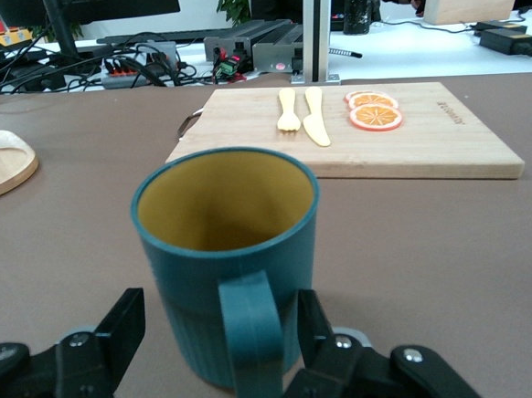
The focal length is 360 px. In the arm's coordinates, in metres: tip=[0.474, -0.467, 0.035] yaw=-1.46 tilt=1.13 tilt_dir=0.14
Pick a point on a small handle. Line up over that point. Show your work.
Small handle: at (254, 339)
Spot straight below the gripper: (229, 369)
Offset right in the image ≈ 0.017 m
Offset up in the image ≈ -0.039 m (measured parallel to the ground, though from here the point appears above the landing spot)
Image right, in the arm's axes = (cos(yaw), sin(yaw)) = (cos(-1.46), sin(-1.46)) = (0.111, -0.994)
Image up, in the arm's axes = (-sin(yaw), cos(yaw)) = (0.994, 0.111)
Move = offset right * image right + offset up * image up = 0.017 * (0.111, -0.994) + (-0.039) * (0.994, 0.111) = (-0.037, -0.021) m
Goal = tip + move = (0.474, -0.467) + (-0.037, -0.021) = (0.437, -0.488) m
Distance to move = sqrt((-0.037)^2 + (-0.021)^2) = 0.043 m
Lined up already (within 0.02 m)? 0.043 >= 0.02, so no
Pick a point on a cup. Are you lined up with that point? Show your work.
Cup: at (224, 215)
Spot straight below the gripper: (229, 369)
Offset right in the image ≈ 0.001 m
Offset up in the image ≈ 0.062 m
Image right, in the arm's axes = (cos(yaw), sin(yaw)) = (cos(-1.46), sin(-1.46)) = (0.111, -0.994)
Image up, in the arm's axes = (-sin(yaw), cos(yaw)) = (0.994, 0.111)
Move = offset right * image right + offset up * image up = 0.001 * (0.111, -0.994) + 0.062 * (0.994, 0.111) = (0.062, 0.006) m
Goal = tip + move = (0.474, -0.467) + (0.062, 0.006) = (0.536, -0.461) m
Distance to move = sqrt(0.062^2 + 0.006^2) = 0.062 m
Lined up (within 0.02 m)? 0.062 >= 0.02, so no
